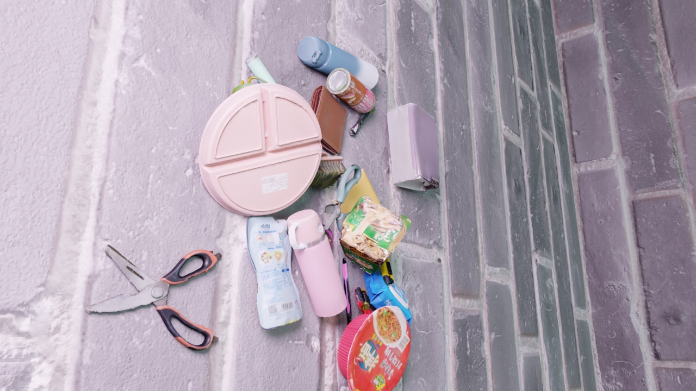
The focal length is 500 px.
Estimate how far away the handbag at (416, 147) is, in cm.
127.1
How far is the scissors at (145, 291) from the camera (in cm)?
71.5
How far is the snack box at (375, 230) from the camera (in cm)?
102.6
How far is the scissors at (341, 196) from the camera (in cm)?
100.3
